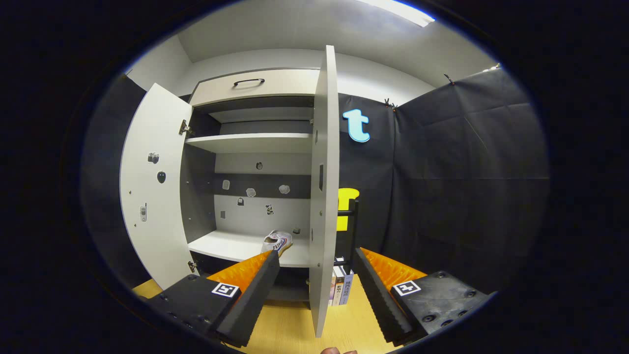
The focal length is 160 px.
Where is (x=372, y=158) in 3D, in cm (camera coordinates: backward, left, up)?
(-110.0, -42.4, 19.1)

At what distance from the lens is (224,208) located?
679mm

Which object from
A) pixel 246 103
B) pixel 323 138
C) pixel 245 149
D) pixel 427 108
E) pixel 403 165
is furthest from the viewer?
pixel 403 165

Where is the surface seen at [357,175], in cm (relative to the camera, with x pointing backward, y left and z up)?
(-106.7, -28.9, 4.4)

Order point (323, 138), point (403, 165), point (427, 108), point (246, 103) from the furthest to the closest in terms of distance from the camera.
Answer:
point (403, 165)
point (427, 108)
point (246, 103)
point (323, 138)

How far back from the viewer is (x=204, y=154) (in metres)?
0.563

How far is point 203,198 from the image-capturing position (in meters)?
0.572

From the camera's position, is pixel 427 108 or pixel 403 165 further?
pixel 403 165

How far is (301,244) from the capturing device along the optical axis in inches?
22.92

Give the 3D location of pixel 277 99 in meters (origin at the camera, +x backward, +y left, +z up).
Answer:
(-0.449, 0.127, 0.309)

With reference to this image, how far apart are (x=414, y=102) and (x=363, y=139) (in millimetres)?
580

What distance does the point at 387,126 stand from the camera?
3.780 feet

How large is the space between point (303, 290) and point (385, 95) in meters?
1.733

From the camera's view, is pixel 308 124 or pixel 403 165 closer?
pixel 308 124

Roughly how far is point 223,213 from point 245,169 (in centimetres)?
27.8

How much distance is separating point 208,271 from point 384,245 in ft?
4.019

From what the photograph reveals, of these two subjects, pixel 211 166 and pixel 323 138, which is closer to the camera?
pixel 323 138

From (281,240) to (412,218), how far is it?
87.9 centimetres

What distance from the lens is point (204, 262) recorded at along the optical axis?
471 mm

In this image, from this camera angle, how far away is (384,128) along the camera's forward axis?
1.143m

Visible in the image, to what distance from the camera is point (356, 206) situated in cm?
21.2

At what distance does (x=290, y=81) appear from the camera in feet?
1.416

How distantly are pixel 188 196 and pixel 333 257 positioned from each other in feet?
1.904
